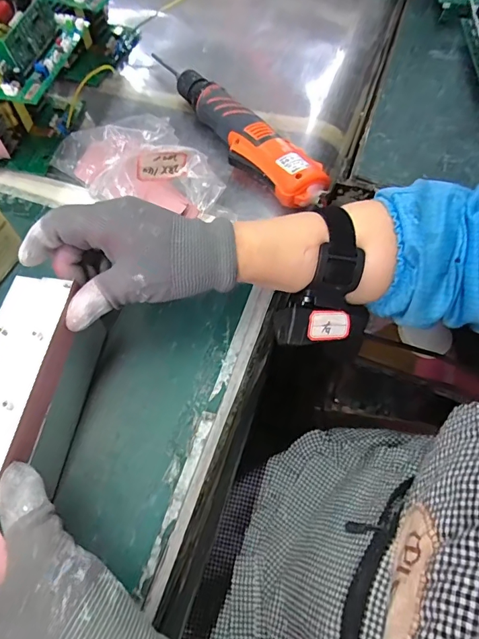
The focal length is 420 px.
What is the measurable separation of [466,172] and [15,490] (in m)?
0.502

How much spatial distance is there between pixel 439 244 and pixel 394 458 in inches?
8.27

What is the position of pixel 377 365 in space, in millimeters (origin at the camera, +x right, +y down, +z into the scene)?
(255, 85, 798)

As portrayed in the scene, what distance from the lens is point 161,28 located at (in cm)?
53.7

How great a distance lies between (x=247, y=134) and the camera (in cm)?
41.0

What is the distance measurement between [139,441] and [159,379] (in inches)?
1.94

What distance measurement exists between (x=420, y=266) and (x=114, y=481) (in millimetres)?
277

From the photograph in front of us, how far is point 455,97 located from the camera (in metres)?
0.529

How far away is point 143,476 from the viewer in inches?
12.05

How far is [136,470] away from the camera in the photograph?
308 mm

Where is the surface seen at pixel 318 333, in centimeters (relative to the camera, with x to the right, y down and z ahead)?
(6.2, 1.1, 33.8)

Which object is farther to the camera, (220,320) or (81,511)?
(220,320)

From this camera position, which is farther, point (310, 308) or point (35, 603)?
point (310, 308)

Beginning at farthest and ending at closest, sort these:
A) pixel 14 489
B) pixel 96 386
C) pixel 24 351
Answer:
pixel 96 386 > pixel 24 351 > pixel 14 489

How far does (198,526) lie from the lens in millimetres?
302

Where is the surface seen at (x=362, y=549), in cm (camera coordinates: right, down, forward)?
(9.4, 17.6, 33.3)

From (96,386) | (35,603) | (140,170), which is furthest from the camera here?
(140,170)

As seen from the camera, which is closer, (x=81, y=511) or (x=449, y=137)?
(x=81, y=511)

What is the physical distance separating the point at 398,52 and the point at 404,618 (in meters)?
0.615

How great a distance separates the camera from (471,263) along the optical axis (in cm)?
30.9

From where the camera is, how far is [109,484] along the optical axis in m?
0.305

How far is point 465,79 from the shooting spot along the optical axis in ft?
1.796

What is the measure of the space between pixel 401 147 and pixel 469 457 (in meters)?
0.352
